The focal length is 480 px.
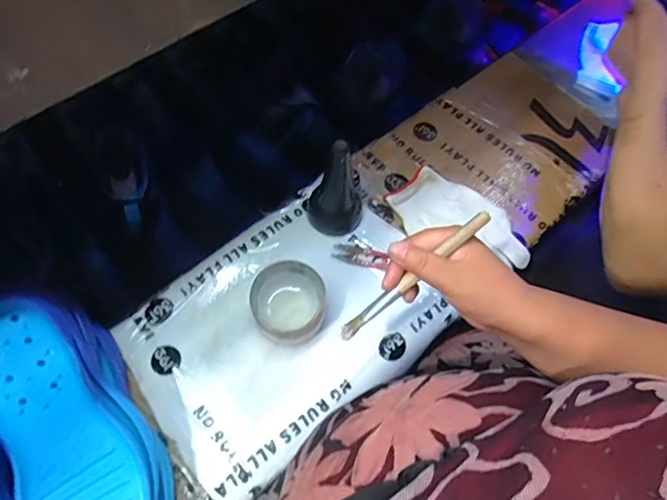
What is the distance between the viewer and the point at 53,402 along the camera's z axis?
0.41 m

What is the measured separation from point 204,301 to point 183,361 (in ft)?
0.23

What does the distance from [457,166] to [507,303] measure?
34.4 centimetres

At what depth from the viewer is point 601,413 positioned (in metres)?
0.26

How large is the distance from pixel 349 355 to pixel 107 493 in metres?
0.27

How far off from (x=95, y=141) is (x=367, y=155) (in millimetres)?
348

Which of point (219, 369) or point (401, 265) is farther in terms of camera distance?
point (219, 369)

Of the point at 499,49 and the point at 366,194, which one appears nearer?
the point at 366,194

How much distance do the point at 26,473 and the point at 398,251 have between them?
0.35 meters

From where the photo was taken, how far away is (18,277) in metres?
0.57

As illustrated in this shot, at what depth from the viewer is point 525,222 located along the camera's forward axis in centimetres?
64.1

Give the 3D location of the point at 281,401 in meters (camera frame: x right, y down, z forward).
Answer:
(-0.057, 0.166, 0.523)

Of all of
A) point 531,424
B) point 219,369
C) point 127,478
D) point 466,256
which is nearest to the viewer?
point 531,424

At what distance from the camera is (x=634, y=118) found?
551 millimetres

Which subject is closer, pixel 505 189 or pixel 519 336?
pixel 519 336

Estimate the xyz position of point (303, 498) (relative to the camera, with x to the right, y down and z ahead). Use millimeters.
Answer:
(-23, 187, 358)

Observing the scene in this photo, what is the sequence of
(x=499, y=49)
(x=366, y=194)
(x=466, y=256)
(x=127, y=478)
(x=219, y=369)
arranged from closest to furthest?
(x=466, y=256) < (x=127, y=478) < (x=219, y=369) < (x=366, y=194) < (x=499, y=49)

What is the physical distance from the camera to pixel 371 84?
0.74m

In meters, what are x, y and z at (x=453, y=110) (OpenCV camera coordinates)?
(0.180, -0.209, 0.714)

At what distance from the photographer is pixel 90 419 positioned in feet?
1.38

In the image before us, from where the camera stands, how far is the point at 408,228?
2.039 feet

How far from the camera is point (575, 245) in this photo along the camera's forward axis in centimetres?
71.0

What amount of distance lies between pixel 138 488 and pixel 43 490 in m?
0.07
